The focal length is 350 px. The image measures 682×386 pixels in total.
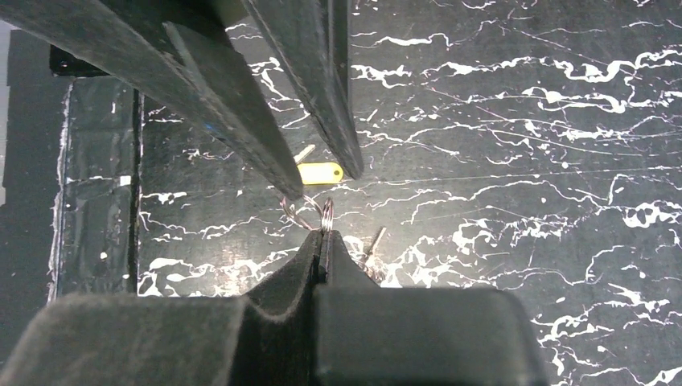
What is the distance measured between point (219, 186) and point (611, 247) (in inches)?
16.22

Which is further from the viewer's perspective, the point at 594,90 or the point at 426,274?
the point at 594,90

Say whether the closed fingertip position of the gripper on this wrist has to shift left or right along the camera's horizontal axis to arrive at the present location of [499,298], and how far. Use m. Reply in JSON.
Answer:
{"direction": "right", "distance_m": 0.023}

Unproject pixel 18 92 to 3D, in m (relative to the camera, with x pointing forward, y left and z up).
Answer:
(0.351, 0.329, 0.106)

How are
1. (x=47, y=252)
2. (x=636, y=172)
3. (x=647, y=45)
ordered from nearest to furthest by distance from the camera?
1. (x=47, y=252)
2. (x=636, y=172)
3. (x=647, y=45)

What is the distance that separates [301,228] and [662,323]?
37.9cm

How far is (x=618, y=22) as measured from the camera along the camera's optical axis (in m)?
0.417

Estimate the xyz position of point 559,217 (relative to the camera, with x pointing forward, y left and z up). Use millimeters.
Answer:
(366, -230, -22)

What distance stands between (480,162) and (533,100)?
10.1 centimetres

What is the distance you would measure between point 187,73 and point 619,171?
450mm

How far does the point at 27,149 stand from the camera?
0.341m

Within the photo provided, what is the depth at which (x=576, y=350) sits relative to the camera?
0.341 metres

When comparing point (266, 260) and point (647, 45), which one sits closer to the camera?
point (266, 260)

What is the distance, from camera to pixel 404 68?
0.386m

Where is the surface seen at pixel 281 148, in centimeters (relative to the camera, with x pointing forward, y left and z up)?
(13.8, 2.4, 1.9)

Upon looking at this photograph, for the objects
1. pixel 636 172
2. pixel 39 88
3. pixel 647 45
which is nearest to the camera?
pixel 39 88

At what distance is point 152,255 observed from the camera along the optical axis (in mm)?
331

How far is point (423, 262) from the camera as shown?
347 mm

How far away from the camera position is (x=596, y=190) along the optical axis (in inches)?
14.73

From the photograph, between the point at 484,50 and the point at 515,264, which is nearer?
the point at 515,264

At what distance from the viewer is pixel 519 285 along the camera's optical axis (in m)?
0.349

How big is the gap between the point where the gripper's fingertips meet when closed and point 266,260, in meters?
0.204

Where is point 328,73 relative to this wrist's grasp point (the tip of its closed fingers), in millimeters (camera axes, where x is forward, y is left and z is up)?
(-46, -4, 54)

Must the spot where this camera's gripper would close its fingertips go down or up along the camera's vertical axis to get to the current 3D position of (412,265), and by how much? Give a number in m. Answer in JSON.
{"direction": "down", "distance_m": 0.051}

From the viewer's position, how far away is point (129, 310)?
0.033 metres

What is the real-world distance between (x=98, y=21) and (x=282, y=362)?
3.41 inches

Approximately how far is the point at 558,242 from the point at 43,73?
0.562 meters
